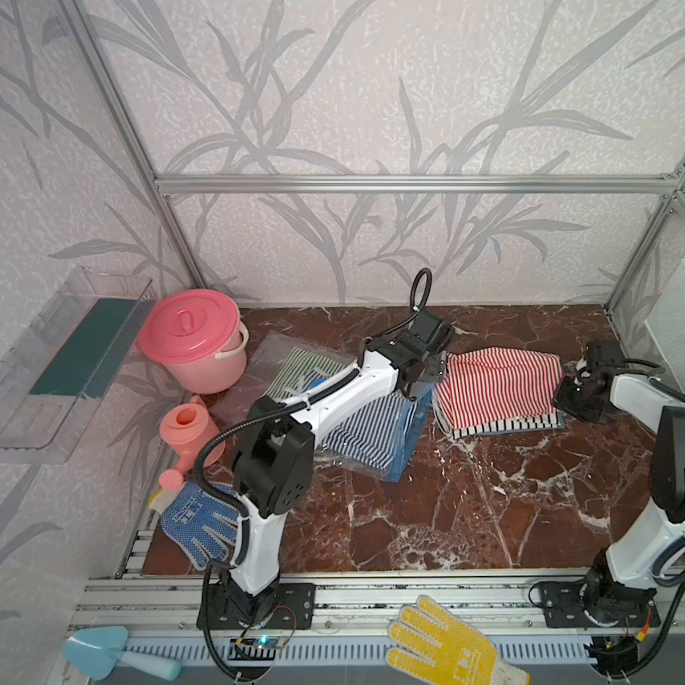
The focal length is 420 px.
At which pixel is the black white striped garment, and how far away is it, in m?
(550, 422), 0.970 m
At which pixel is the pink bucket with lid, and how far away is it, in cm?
(200, 339), 91.0 cm
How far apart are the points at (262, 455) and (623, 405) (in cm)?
55.6
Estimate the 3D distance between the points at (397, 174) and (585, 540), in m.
0.871
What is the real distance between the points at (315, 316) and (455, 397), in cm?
48.3
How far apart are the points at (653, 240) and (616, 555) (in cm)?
78.4
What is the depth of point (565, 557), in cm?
80.7
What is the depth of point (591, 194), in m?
1.012
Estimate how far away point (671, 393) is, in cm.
58.5
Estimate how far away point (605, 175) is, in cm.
97.0
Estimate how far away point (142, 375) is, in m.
0.957
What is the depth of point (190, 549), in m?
0.814
